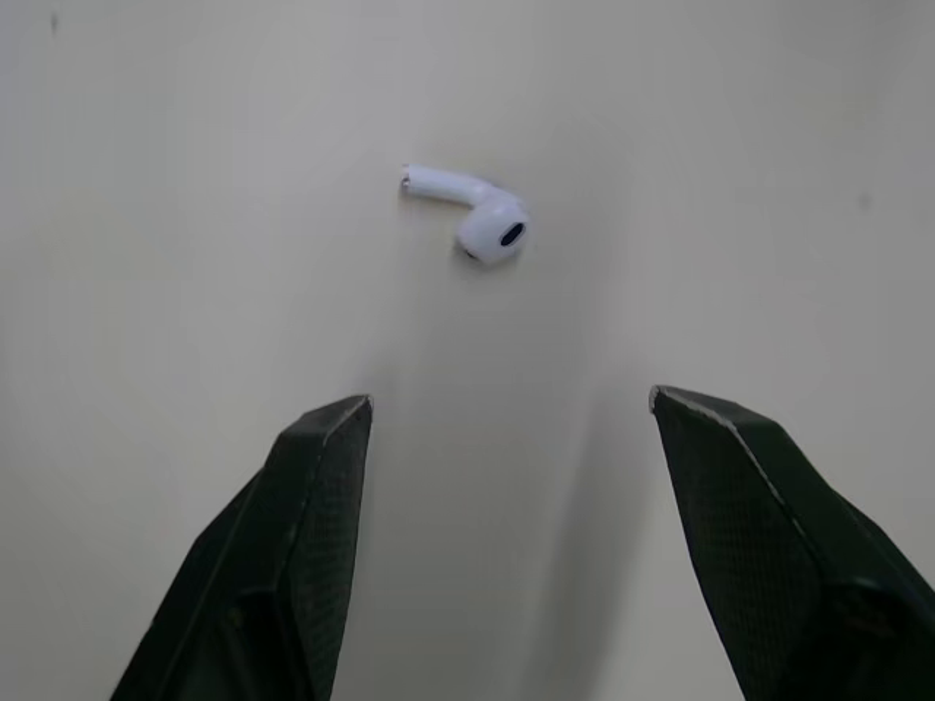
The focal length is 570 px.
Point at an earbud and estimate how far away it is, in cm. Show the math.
Position in the image: (476, 211)
Edge pixels: (432, 168), (517, 250)
Size in pixels = √((517 - 432)² + (250 - 168)²) = 118 px
True size ≈ 2.6 cm
Depth = focal length × true size / size in pixels = 570 × 2.6 / 118 = 12.6 cm
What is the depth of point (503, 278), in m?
0.130
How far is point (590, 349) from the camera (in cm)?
13.1
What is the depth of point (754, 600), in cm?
6.8
